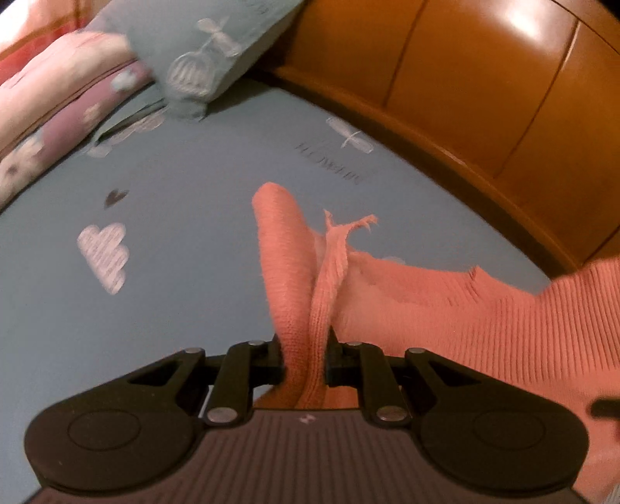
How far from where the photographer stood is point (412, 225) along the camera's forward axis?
0.435m

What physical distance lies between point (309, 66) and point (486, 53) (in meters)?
0.381

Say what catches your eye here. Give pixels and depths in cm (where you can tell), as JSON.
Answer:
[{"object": "sweater", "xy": [446, 314]}, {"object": "wooden headboard", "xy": [484, 85], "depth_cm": 34.6}, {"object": "blue pillow", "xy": [205, 50], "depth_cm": 42.4}]

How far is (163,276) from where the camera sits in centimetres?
33.0

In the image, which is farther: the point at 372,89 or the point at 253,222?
the point at 372,89

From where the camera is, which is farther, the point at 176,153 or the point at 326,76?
the point at 326,76

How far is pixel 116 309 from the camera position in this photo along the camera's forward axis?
0.295 meters

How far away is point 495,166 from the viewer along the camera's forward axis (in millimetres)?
419

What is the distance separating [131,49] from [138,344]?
0.608 m

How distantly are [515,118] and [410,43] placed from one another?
225 mm

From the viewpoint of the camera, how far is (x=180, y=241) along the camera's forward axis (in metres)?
0.360

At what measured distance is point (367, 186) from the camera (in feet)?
1.532

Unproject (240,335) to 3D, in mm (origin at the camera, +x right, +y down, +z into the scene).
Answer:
(-74, 82, 308)

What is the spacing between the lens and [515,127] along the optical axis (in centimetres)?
34.9

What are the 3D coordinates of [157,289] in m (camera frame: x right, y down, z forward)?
(-0.183, 0.034, 0.320)

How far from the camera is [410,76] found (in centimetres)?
42.6

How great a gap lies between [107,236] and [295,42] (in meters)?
0.549
